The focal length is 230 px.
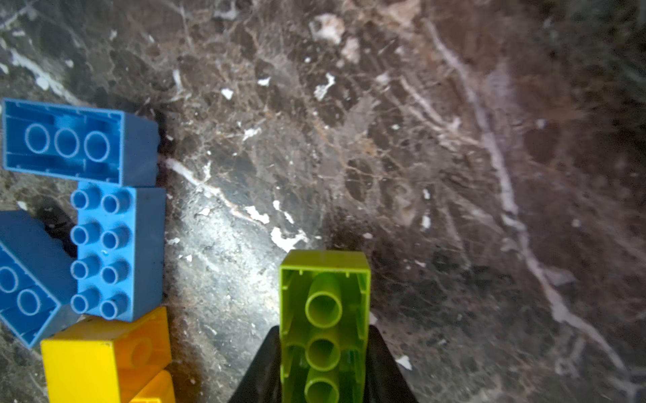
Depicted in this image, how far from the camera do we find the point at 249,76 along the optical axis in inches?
4.57

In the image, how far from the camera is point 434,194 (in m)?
0.11

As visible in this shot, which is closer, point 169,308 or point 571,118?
point 571,118

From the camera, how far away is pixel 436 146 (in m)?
0.11

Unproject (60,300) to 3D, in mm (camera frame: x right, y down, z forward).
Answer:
(-130, 43, 113)

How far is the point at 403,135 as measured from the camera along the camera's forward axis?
0.361 ft

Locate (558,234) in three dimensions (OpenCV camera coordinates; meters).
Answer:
(0.112, 0.011, 0.106)

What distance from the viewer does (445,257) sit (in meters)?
0.11

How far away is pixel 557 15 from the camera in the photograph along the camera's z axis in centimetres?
9.9

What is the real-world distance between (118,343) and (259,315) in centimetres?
6.3

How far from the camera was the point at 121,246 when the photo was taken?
0.11 m

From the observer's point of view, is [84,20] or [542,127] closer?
[542,127]

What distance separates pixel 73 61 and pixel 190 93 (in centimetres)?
7.1

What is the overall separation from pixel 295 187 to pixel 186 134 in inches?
2.59

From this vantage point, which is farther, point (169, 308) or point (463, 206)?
point (169, 308)

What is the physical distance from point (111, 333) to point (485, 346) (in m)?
0.18

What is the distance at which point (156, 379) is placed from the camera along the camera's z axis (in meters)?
0.12

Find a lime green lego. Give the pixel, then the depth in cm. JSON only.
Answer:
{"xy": [325, 314], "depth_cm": 8.2}
